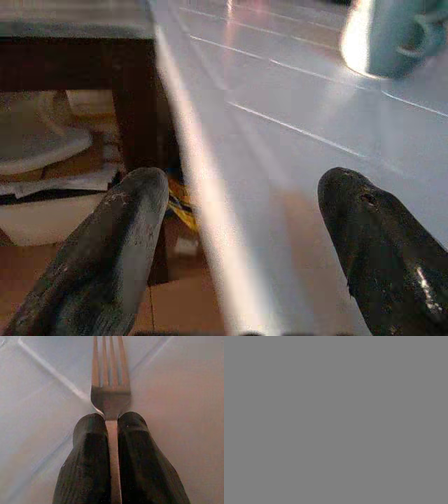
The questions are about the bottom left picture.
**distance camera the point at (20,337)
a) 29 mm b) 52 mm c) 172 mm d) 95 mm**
c

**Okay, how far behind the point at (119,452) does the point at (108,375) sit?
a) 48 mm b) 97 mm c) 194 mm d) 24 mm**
a

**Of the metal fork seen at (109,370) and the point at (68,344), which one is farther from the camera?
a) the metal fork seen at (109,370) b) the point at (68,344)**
b

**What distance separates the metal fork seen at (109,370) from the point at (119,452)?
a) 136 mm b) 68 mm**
b

